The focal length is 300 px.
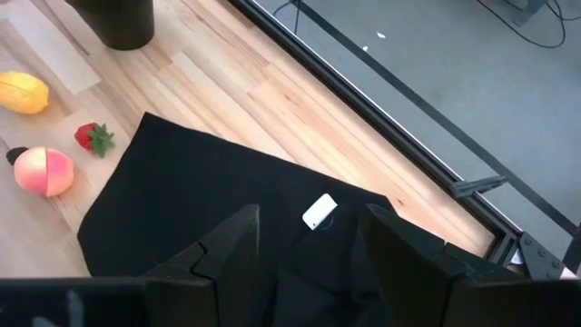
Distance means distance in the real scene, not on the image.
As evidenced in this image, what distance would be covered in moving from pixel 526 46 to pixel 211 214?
2531 mm

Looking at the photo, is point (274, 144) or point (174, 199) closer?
point (174, 199)

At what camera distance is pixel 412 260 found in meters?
0.07

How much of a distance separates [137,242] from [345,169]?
0.905 feet

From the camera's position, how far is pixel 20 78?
0.35 m

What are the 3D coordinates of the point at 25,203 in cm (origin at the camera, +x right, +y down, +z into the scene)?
(-29.8, 4.3, 33.3)

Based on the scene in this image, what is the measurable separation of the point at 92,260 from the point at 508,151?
75.67 inches

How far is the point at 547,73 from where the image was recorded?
1916 millimetres

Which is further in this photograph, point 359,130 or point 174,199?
point 359,130

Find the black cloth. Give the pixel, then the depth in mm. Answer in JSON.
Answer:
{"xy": [219, 210], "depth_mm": 360}

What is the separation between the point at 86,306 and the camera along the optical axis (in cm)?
3.5

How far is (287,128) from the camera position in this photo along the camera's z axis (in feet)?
1.41

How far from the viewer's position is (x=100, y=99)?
15.83 inches

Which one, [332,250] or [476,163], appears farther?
[476,163]

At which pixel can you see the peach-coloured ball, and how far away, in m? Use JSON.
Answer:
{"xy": [45, 172], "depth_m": 0.309}

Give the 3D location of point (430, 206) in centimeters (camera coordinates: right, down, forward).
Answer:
(19.9, 5.8, 41.3)

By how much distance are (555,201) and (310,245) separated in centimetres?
178.7

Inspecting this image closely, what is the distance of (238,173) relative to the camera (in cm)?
38.4

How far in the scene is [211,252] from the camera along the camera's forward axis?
0.07 meters
